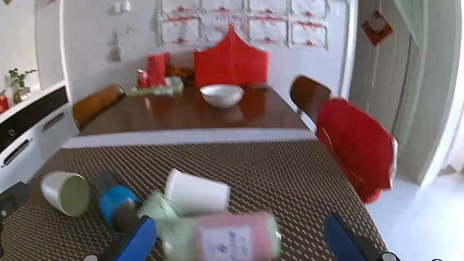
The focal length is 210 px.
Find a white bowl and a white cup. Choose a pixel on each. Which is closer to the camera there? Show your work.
White bowl: pixel (219, 96), depth: about 77.1 cm
White cup: pixel (193, 194), depth: about 29.4 cm
Compare the depths: 29.4 < 77.1
Closer: white cup
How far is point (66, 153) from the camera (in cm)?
49.3
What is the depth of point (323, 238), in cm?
28.9
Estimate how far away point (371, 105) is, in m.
1.978
